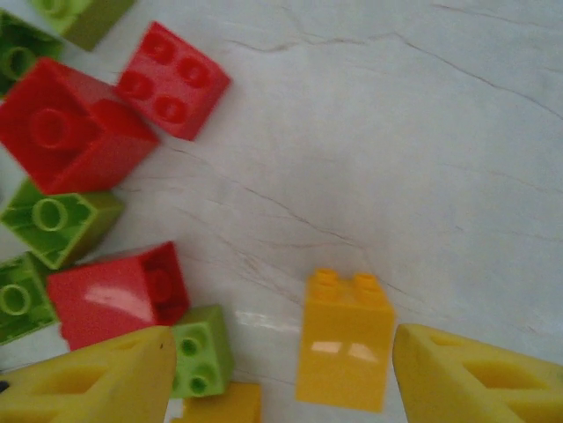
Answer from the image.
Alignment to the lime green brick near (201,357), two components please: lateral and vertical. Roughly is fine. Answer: Slide 3 centimetres left and 4 centimetres down.
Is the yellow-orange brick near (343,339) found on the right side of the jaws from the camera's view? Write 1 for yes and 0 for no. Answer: 1
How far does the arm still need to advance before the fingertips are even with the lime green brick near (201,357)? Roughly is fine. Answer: About 3 centimetres.
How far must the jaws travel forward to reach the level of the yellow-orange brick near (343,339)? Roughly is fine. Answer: Looks like 2 centimetres.
